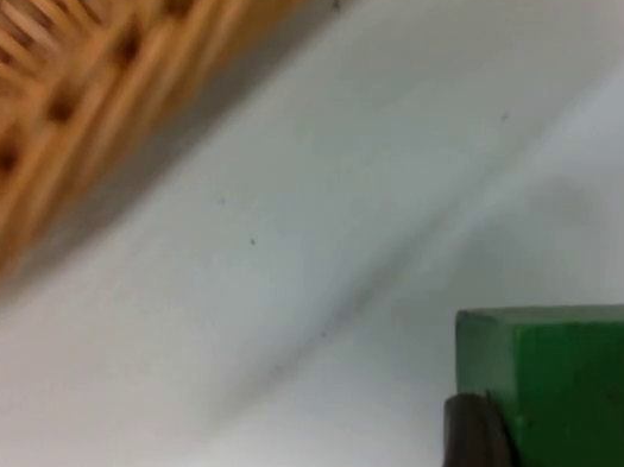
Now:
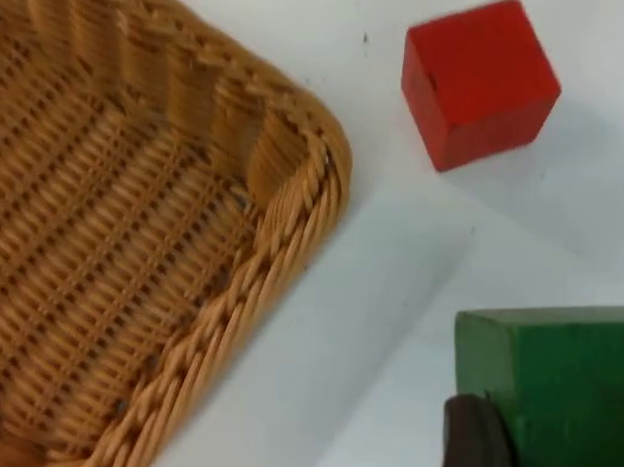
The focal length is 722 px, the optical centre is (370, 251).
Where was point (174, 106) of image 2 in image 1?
out of view
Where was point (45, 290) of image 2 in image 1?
out of view
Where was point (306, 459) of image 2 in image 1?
[266, 356]
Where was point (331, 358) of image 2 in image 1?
[344, 187]
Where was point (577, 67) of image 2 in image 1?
out of view
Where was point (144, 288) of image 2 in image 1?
out of view
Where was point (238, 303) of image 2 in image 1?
[165, 17]
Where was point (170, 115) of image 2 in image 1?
out of view
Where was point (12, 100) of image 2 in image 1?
out of view
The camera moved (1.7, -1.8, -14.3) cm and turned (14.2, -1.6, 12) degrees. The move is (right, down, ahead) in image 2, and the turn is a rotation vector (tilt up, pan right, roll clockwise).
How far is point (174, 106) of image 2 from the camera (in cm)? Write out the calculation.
Match in image 1: out of view, so can't triangulate
Depth ≈ 30.9 cm
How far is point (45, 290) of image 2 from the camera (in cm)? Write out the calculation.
Match in image 1: out of view, so can't triangulate
Depth ≈ 30.1 cm
